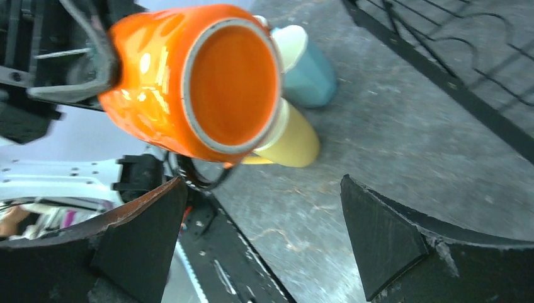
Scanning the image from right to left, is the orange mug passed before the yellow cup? no
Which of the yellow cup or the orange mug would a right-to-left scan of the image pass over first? the yellow cup
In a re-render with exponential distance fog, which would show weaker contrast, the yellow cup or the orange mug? the yellow cup
